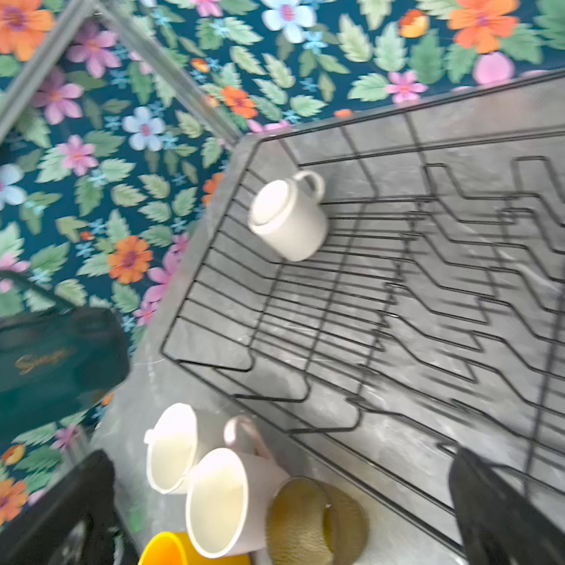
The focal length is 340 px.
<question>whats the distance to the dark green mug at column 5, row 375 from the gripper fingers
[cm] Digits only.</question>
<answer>21.9</answer>
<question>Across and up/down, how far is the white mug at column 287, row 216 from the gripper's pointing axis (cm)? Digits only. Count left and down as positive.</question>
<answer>-1.8, +4.5</answer>
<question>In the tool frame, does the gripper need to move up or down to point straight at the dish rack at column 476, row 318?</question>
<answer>down</answer>
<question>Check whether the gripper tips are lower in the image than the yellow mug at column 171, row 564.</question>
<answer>no</answer>
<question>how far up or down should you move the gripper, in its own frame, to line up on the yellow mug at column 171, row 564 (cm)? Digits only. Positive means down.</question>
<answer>+34.8</answer>
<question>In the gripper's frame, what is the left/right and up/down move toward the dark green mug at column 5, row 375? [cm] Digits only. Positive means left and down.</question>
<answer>+17.7, +6.9</answer>
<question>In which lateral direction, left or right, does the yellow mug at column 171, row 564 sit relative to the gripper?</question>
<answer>left</answer>
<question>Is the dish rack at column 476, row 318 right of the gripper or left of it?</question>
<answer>right</answer>
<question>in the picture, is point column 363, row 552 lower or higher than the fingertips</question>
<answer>lower</answer>
